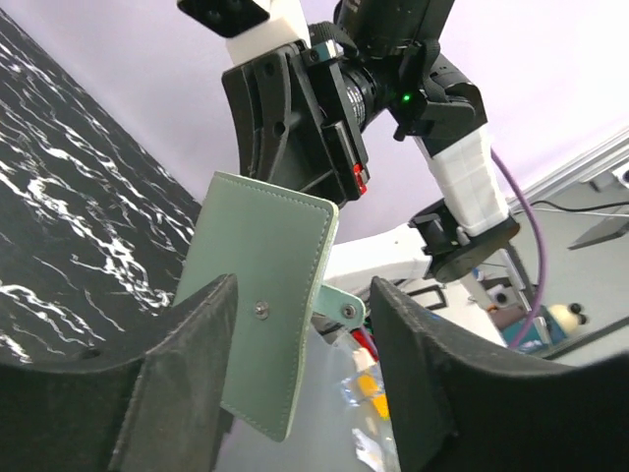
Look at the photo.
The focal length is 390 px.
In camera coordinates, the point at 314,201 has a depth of 5.6 inches.
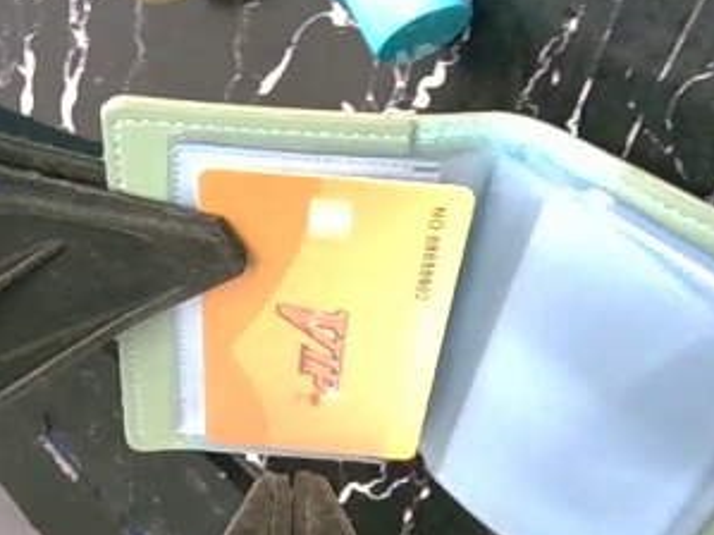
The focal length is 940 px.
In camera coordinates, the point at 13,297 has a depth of 7.6 inches.
